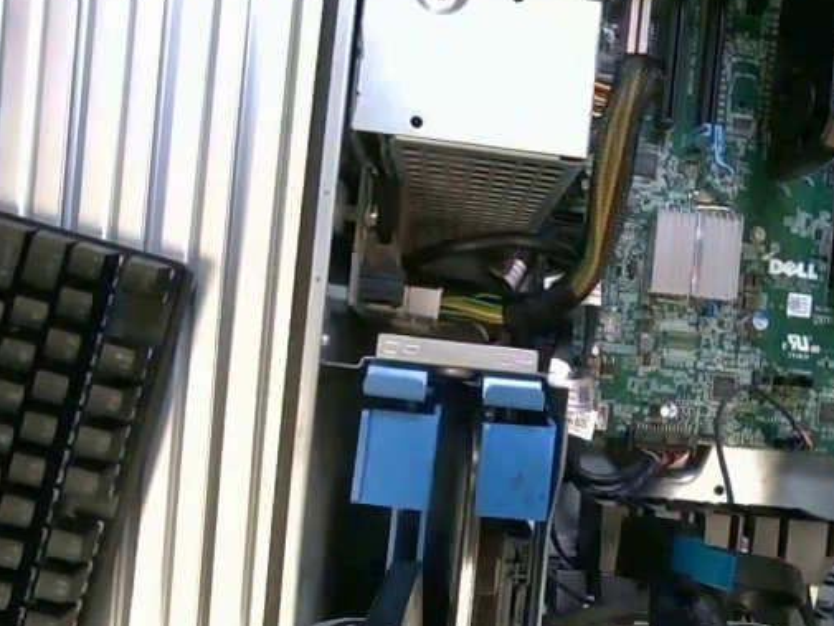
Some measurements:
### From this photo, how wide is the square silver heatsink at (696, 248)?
1.8 in.

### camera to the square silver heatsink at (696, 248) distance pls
12.5 in.

